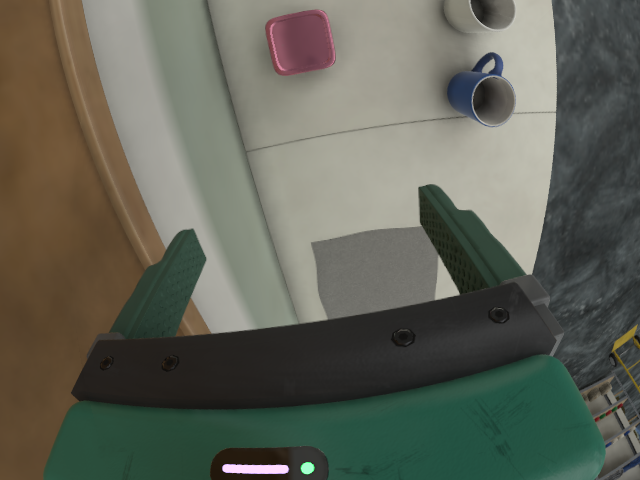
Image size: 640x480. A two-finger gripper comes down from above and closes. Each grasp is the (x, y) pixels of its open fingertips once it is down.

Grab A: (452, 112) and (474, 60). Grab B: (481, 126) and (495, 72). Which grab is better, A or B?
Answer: B

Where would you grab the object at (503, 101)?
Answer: [[477, 125], [489, 70]]

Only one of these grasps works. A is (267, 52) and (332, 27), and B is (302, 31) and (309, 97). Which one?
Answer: A

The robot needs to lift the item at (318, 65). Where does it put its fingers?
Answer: [[266, 51], [336, 37]]

